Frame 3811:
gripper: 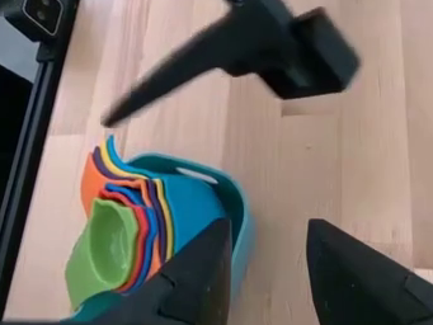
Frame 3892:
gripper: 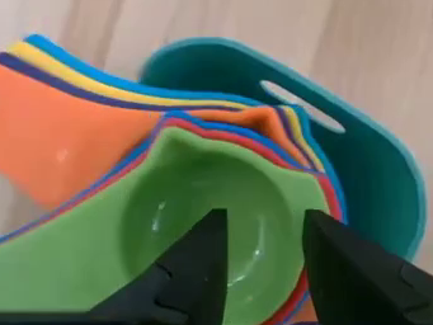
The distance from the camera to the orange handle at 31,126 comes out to 142 millimeters.
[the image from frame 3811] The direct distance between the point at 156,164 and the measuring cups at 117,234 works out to 58 millimeters.
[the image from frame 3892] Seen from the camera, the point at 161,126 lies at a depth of 125 millimeters.
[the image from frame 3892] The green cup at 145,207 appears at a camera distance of 127 millimeters.
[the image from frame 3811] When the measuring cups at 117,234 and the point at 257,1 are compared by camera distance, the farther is the measuring cups at 117,234.
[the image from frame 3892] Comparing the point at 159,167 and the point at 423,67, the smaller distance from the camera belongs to the point at 159,167.
